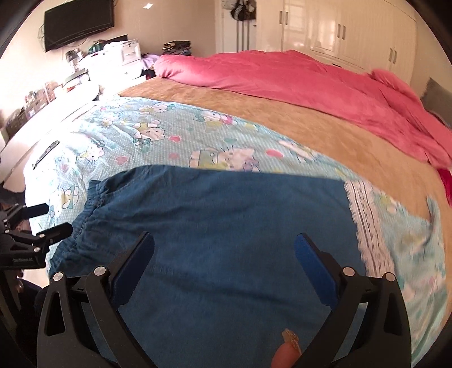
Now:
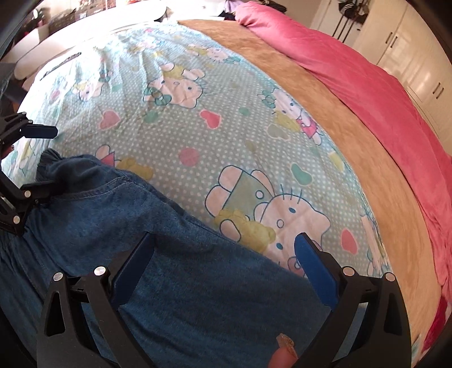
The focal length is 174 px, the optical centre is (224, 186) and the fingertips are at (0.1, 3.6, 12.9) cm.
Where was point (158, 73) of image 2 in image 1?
[134, 130]
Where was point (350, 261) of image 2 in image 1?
[286, 165]
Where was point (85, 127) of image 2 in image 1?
[108, 168]
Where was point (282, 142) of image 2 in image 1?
[215, 132]
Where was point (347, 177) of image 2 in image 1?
[260, 130]
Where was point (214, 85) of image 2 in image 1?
[168, 124]
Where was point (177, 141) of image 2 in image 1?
[164, 153]
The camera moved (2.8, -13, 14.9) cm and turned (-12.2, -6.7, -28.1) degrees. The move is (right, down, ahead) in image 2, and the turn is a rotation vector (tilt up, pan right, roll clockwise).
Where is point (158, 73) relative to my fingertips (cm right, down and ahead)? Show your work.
Same point in image 1: (134, 130)
Lens distortion: significant, but it mostly cancels in the depth
With the camera's turn undone = (134, 130) rotated by (12.2, 6.7, 28.1) degrees = (197, 55)
Shift in x = 197 - 158 = 39 px
Pixels from centre = 197 - 224 = -27 px
Depth = (focal length × move right - pixels from centre × move ahead) / shift = (174 × 2.8 - (-27) × 14.9) / 39 = (487.2 - (-402.3)) / 39 = 889.5 / 39 = 22.8 cm
Right of the camera ≈ -10.8 cm
Down from the camera ≈ -18.7 cm
From the fingertips = (right, down, depth) - fingertips = (-10.8, -18.7, 22.8) - (0.1, 3.6, 12.9) = (-10.9, -22.3, 9.9) cm
Between the fingers? no
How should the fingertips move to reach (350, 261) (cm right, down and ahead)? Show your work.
Same point in image 1: (286, 165)
Lens distortion: too large to triangulate
Depth by eye ≈ 14.1 cm
Right of the camera ≈ 13.9 cm
Down from the camera ≈ 8.3 cm
From the fingertips = (right, down, depth) - fingertips = (13.9, 8.3, 14.1) - (0.1, 3.6, 12.9) = (13.8, 4.7, 1.2) cm
Between the fingers? no
